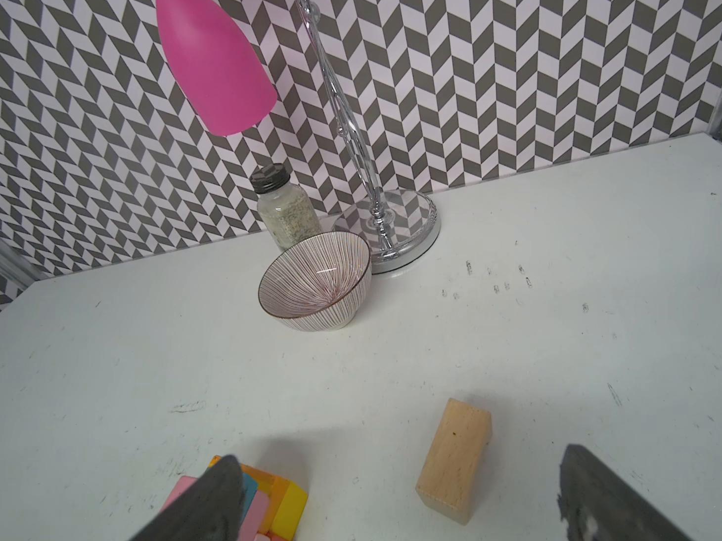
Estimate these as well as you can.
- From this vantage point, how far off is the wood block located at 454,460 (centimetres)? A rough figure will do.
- 19 centimetres
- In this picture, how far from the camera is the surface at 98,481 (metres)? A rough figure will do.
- 0.30 metres
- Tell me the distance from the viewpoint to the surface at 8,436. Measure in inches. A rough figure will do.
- 15 inches
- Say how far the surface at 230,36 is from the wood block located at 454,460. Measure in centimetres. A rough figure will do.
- 38 centimetres
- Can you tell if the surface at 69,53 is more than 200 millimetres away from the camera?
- yes
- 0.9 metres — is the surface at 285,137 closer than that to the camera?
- yes
